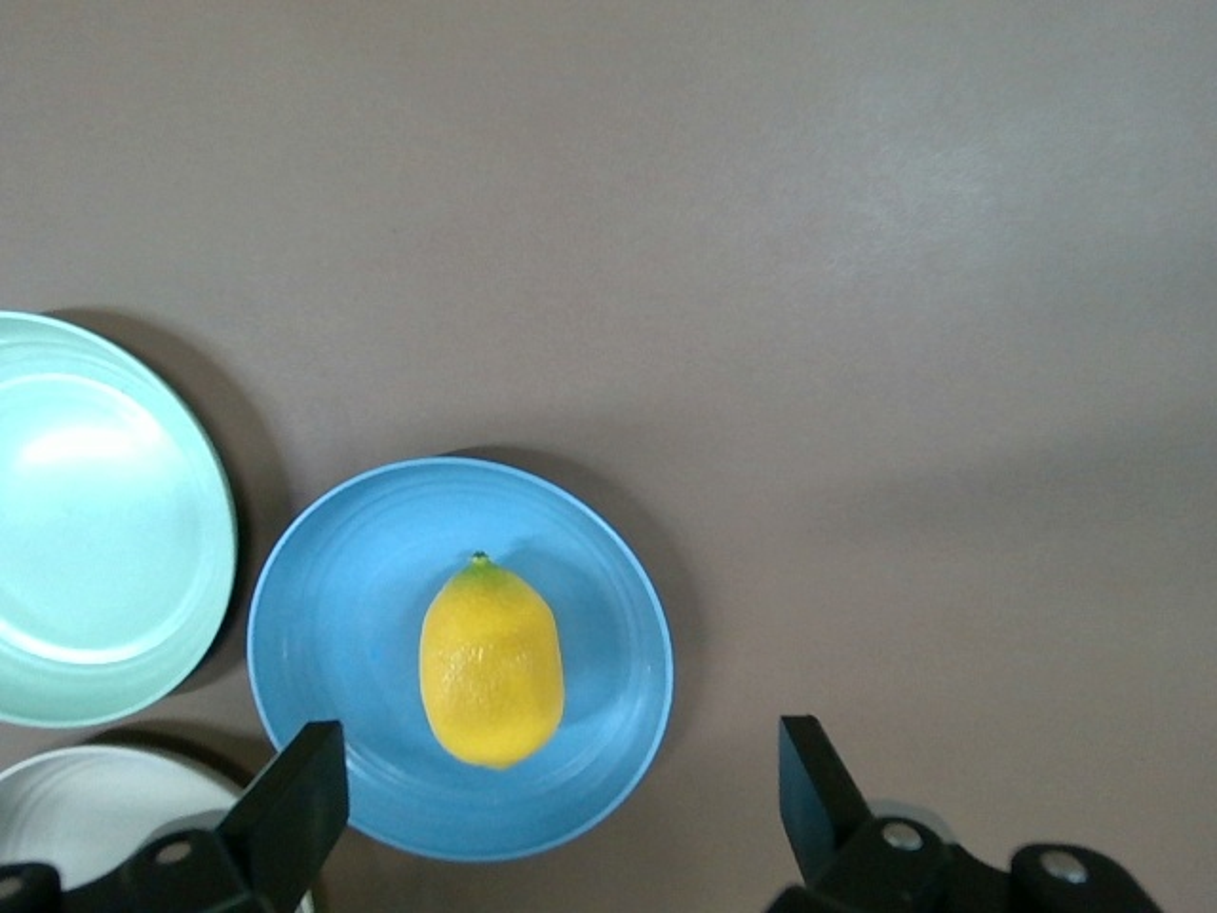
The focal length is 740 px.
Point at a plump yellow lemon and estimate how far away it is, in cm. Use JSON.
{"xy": [487, 647], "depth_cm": 29.0}
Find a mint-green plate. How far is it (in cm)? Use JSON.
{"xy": [116, 503], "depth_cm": 35.0}
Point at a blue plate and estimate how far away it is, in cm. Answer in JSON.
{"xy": [352, 579], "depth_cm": 34.2}
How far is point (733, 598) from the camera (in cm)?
34.4
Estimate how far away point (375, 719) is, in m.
0.352
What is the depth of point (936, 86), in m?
0.302
